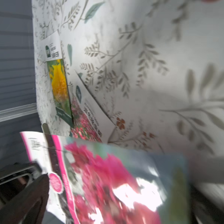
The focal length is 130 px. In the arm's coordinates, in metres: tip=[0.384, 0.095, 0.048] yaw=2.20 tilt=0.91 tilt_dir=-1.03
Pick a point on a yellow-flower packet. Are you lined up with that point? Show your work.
Yellow-flower packet: at (59, 87)
Spot straight below the gripper: (145, 158)
Gap right in the image: about -0.238 m
Gap up in the image: about 0.018 m
Image right, in the arm's axes = (cos(yaw), sin(yaw)) = (cos(2.20), sin(2.20)) = (-0.589, 0.808)
Image up, in the arm's axes = (-sin(yaw), cos(yaw)) = (-0.808, -0.589)
Move = gap right * image right + gap up * image up = -0.238 * (-0.589, 0.808) + 0.018 * (-0.808, -0.589) = (0.126, -0.203) m
New position = tip + move = (0.384, 0.095) + (0.126, -0.203) = (0.510, -0.108) m
Length of the move = sqrt(0.126^2 + (-0.203)^2) = 0.239 m
Lined up (within 0.02 m)? 0.239 >= 0.02, so no
